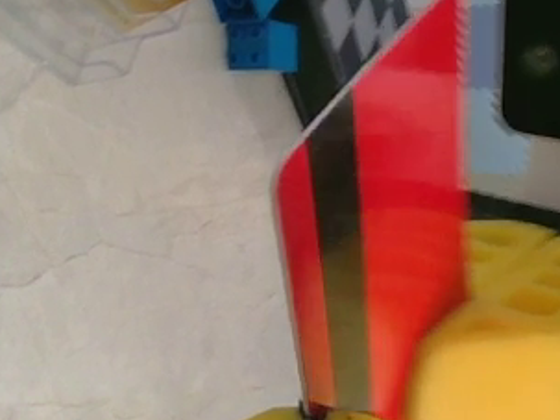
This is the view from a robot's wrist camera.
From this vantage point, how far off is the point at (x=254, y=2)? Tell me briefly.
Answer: Close to 44.6 centimetres.
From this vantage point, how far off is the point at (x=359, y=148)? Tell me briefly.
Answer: Close to 9.3 centimetres.
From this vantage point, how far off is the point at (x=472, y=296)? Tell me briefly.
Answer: Close to 13.3 centimetres.
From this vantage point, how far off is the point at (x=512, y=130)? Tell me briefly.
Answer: Close to 19.1 centimetres.
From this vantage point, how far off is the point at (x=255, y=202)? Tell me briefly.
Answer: Close to 52.1 centimetres.
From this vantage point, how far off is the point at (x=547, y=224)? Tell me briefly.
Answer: Close to 18.0 centimetres.
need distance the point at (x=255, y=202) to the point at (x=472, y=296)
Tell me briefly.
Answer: It's about 39.2 centimetres.
